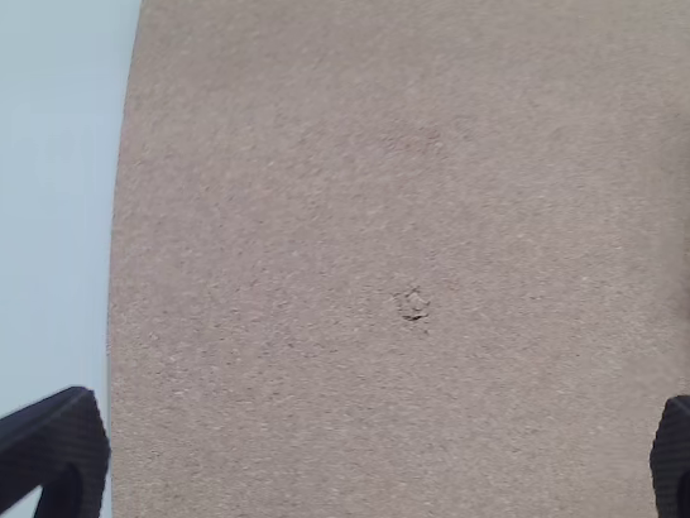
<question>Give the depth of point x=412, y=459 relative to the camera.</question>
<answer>About 25.6 cm.</answer>
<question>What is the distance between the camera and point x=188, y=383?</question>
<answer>Roughly 25.6 cm.</answer>
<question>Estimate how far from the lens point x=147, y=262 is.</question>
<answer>It's about 26.8 cm away.</answer>
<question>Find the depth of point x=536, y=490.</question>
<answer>About 25.6 cm.</answer>
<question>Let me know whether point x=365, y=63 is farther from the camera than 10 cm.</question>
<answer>yes</answer>
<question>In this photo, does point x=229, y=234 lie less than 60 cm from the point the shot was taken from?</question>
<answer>yes</answer>
